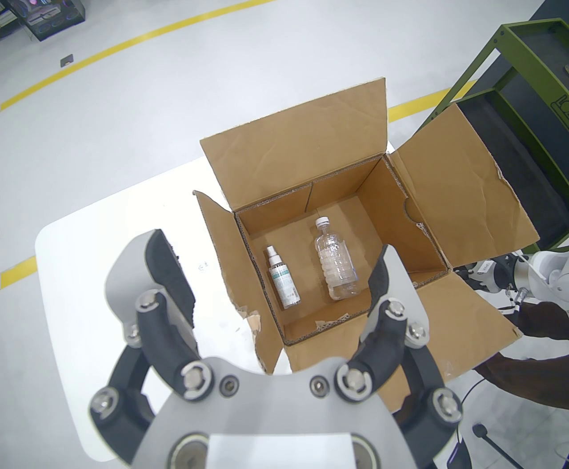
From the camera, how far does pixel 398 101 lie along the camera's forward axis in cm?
135.0

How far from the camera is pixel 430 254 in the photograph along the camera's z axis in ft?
1.21

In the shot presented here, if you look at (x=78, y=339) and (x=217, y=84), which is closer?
(x=78, y=339)

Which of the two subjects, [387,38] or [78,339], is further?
[387,38]

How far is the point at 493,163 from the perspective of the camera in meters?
0.27

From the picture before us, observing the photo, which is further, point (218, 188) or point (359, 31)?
point (359, 31)

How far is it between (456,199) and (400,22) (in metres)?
2.17

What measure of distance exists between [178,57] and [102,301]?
1751 millimetres

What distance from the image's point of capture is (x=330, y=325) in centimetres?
32.3

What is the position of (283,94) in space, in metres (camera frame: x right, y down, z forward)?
(0.043, -0.926, 1.358)

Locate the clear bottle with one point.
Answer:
(334,265)

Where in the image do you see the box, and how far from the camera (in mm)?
(310, 147), 350 mm

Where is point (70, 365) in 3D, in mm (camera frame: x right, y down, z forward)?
(-486, 303, 454)

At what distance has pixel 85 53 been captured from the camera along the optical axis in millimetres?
1475

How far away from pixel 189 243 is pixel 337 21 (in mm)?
2075

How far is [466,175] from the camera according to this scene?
30.3 centimetres

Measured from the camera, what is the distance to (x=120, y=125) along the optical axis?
51.63 inches

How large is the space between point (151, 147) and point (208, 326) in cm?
125.6

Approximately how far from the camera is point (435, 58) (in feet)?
4.76

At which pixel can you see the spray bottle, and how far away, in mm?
(281, 278), 459 mm
